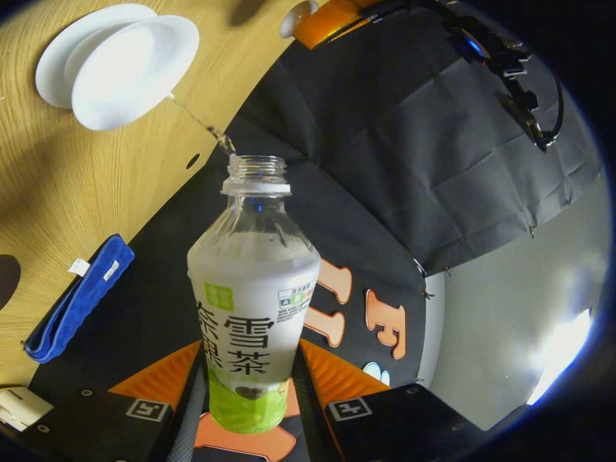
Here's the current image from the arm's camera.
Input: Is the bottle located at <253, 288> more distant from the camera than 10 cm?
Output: No.
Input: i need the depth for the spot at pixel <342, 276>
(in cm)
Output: 80.2 cm.
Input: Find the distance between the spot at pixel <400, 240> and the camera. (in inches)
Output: 48.7 in.
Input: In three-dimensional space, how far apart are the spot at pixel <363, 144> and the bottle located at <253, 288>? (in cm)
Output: 93.1 cm.
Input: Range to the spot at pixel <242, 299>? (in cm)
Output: 7.9 cm.
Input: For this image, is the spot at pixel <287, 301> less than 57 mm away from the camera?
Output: No.
